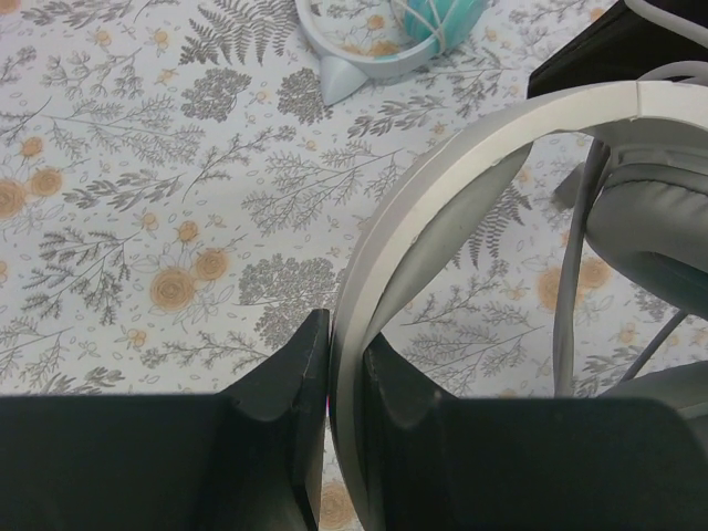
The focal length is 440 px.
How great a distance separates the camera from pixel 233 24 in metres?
0.449

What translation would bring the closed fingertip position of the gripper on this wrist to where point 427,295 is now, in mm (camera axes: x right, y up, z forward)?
(79, -7, 262)

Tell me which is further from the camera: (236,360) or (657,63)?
(236,360)

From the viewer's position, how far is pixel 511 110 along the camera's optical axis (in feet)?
0.368

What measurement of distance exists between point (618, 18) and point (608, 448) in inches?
8.53

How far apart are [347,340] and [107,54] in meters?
0.466

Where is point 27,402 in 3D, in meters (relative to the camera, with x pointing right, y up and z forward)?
(-0.025, -0.010, 0.034)

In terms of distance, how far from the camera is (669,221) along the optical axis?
0.427ft

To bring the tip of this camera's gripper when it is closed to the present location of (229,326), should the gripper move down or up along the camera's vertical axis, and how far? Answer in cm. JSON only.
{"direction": "down", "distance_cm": 3.4}

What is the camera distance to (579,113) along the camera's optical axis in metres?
0.107

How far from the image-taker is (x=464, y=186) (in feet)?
0.348

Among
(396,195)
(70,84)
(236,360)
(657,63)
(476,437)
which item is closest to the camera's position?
(476,437)

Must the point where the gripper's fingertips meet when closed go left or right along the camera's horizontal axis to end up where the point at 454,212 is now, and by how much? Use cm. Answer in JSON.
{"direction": "right", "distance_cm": 2.9}

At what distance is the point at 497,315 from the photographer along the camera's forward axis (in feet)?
1.354

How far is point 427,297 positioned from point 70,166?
36.3cm

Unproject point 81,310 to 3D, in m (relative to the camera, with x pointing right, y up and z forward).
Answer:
(-0.238, -0.037, 0.388)

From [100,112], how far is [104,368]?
0.813ft

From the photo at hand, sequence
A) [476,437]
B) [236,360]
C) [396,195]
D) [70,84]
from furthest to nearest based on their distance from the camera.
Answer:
[70,84] → [236,360] → [396,195] → [476,437]

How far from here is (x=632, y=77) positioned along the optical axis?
19.4cm

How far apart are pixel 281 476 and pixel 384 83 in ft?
1.485

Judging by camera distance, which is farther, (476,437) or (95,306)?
(95,306)

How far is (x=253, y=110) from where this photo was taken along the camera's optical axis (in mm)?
434

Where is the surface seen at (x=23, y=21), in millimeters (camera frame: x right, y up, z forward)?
(-326, 251, 435)

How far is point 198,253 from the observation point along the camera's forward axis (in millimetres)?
404

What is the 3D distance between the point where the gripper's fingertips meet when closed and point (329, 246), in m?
0.268

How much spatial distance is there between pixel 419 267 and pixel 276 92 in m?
0.382
